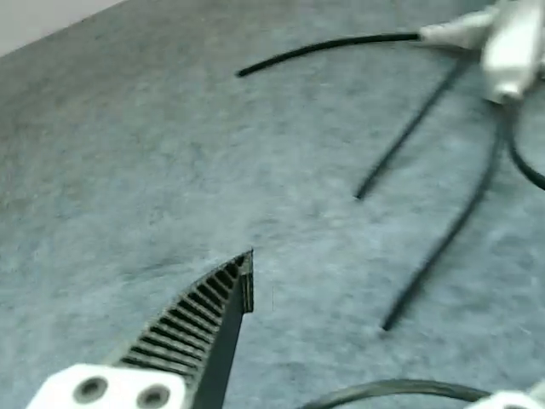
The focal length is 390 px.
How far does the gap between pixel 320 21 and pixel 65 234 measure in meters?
0.233

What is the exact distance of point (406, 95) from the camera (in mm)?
224

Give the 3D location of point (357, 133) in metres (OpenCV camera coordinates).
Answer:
(0.053, -0.038, 0.223)

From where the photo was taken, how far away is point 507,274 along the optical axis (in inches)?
6.63

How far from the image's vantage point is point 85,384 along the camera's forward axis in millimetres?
73

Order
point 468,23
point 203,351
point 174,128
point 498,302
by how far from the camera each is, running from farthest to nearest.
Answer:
point 174,128
point 468,23
point 498,302
point 203,351

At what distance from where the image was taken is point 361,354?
173 mm

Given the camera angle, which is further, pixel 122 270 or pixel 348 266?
pixel 122 270

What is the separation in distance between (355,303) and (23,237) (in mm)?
241

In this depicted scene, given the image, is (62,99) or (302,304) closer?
(302,304)

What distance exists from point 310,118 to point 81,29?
10.87 inches

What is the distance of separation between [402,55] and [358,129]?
58 millimetres

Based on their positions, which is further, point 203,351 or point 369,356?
point 369,356

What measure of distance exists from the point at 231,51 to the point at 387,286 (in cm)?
20.6

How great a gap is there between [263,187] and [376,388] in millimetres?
118

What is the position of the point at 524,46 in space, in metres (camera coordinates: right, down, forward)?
(0.120, -0.071, 0.179)

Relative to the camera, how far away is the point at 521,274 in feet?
0.547

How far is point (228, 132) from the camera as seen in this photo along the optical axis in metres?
0.256

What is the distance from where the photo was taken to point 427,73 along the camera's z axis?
0.741 ft

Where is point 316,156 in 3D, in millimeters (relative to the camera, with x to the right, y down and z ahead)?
(29, -25, 225)

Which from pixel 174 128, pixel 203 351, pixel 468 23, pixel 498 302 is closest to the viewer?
pixel 203 351

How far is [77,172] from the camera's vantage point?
0.290 m

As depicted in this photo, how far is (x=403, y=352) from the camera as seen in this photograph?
6.64 inches
